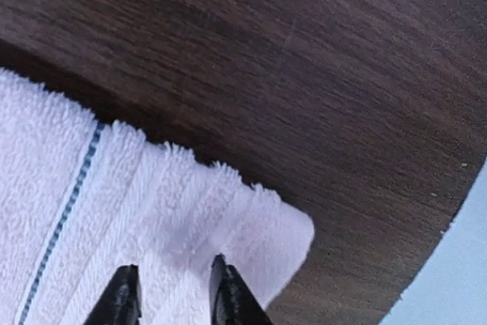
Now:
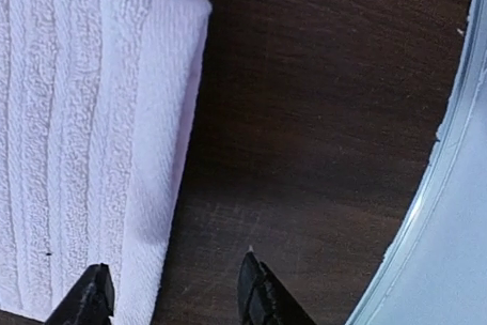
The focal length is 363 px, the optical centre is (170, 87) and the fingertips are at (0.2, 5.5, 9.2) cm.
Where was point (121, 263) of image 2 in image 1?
out of view
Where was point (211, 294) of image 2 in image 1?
out of view
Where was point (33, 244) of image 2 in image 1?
out of view
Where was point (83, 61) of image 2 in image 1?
[187, 242]
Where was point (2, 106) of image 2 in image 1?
[85, 259]
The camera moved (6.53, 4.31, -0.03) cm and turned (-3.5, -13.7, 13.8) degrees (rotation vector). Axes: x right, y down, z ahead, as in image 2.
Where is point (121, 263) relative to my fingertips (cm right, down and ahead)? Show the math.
Match in image 1: out of view, so can't triangulate
Depth by eye: about 11.8 cm
Right of the camera: about -1.8 cm
Down from the camera: about 6.2 cm
From the fingertips = (right, down, depth) - fingertips = (-1.8, 6.2, 11.8) - (0.2, 5.5, 9.2) = (-2.0, 0.7, 2.6) cm
Between the fingers? no
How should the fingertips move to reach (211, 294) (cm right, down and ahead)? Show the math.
Match in image 1: out of view, so can't triangulate
Depth by eye: about 12.9 cm
Right of the camera: about 1.7 cm
Down from the camera: about 8.3 cm
From the fingertips = (right, down, depth) - fingertips = (1.7, 8.3, 12.9) - (0.2, 5.5, 9.2) = (1.5, 2.8, 3.7) cm
Between the fingers? no
